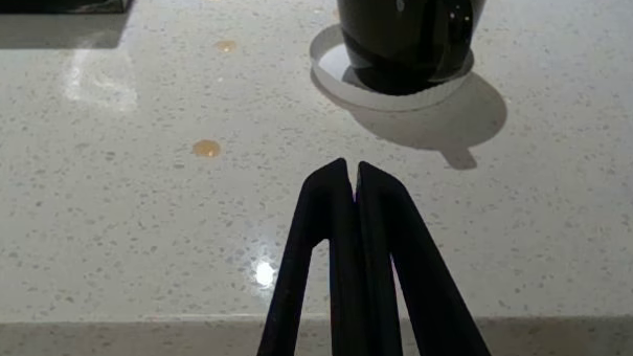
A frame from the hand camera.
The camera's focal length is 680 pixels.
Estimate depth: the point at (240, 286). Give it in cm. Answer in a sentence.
It's roughly 29.9 cm from the lens.
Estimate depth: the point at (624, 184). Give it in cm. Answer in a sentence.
It's roughly 36.1 cm from the lens.
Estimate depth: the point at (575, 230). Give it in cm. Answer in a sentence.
It's roughly 33.3 cm from the lens.
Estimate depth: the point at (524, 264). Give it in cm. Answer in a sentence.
It's roughly 31.4 cm from the lens.
